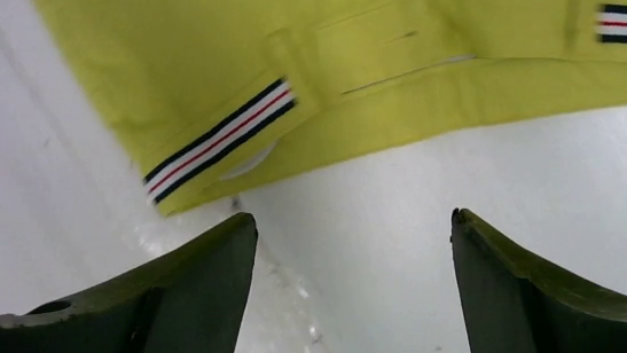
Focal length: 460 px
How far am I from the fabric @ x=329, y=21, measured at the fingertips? Around 0.157 m
